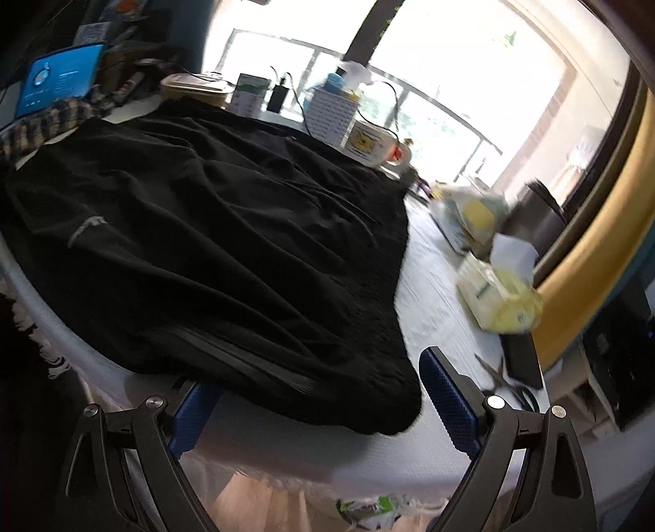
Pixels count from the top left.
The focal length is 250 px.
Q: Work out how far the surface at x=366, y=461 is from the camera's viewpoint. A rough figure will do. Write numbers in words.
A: eleven centimetres
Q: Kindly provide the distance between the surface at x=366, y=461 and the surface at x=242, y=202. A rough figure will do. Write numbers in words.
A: twenty-one centimetres
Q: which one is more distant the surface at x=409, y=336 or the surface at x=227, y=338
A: the surface at x=409, y=336
